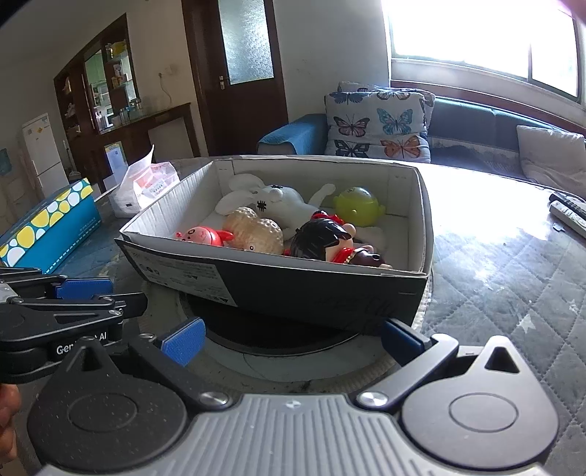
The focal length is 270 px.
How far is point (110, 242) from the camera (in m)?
0.370
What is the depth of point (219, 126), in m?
2.332
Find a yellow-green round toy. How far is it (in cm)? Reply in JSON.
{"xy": [359, 211], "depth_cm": 27.4}
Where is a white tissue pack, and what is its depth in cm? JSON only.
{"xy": [143, 189], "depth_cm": 41.6}
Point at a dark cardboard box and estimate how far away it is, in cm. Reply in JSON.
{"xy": [311, 289], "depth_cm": 18.3}
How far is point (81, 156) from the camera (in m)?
3.126
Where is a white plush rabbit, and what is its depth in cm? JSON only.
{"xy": [282, 201], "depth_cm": 29.3}
